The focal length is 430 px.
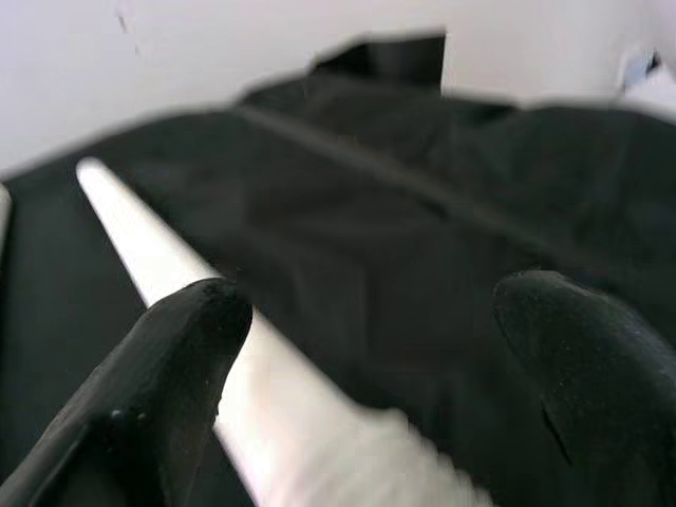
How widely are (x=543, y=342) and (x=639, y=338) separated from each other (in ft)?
0.06

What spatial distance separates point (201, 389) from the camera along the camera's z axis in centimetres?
7.3

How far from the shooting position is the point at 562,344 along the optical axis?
0.08 metres

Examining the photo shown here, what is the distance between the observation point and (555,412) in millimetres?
78

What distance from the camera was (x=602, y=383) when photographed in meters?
0.07

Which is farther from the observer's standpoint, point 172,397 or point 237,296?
point 237,296

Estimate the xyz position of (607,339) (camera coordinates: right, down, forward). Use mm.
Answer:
(42, 14, 67)

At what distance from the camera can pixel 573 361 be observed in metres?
0.07

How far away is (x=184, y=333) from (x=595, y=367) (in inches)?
2.63

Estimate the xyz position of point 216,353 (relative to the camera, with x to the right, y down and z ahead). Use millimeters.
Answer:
(-23, 20, 81)

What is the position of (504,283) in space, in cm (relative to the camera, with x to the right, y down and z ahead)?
(3.9, 0.8, 10.0)

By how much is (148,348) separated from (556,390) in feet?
0.23

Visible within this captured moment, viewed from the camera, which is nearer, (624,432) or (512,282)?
(624,432)

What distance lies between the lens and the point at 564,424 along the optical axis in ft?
0.25

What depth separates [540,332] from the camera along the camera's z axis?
0.08 metres

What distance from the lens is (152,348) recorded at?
66mm

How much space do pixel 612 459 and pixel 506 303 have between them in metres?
0.04

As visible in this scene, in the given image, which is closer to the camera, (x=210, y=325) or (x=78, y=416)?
(x=78, y=416)

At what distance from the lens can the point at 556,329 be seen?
7.8cm
